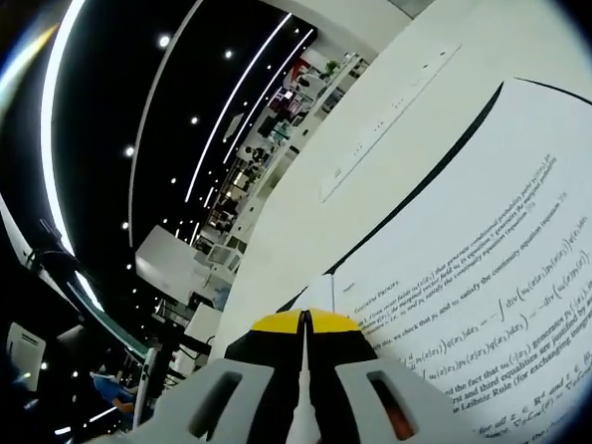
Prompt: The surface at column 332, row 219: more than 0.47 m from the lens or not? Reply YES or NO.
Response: NO

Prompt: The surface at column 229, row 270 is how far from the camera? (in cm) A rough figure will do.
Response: Around 318 cm

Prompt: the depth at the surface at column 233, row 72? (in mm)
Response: Around 3661 mm

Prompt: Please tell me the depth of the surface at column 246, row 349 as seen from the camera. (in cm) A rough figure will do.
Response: Around 7 cm

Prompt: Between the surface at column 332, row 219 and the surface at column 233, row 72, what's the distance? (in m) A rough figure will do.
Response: Around 4.98 m

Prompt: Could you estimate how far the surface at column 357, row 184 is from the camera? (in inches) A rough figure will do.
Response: Around 9 in

